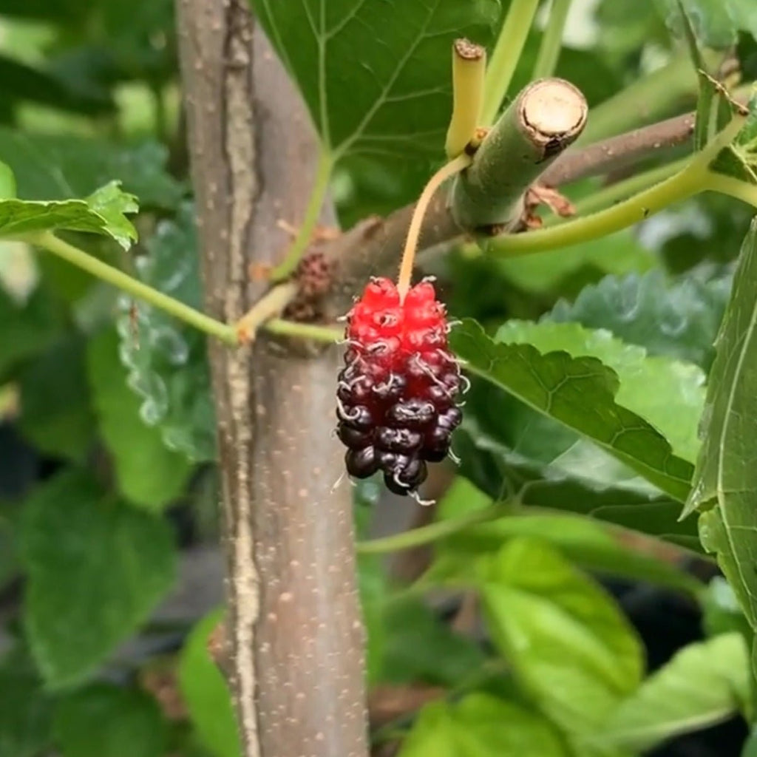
**Question:** Depth reading at the green stem at pixel (605, 216)?
**Answer:** 18.7 cm.

**Question:** Let me check the distance from the tree branch at pixel (440, 225) to the glossy wet leaf at pixel (169, 344).
**Answer:** 7.6 cm.

**Question:** Judging by depth only, is the surface at (304, 630) nearer to the viewer than the glossy wet leaf at pixel (169, 344)? Reply YES or NO.
**Answer:** YES.

**Question:** how far away is the surface at (60, 417) from the camera in this shot
**Answer:** 37.5 cm.

**Question:** Give me the depth of the tree branch at pixel (440, 225).
**Answer:** 20.7 cm.

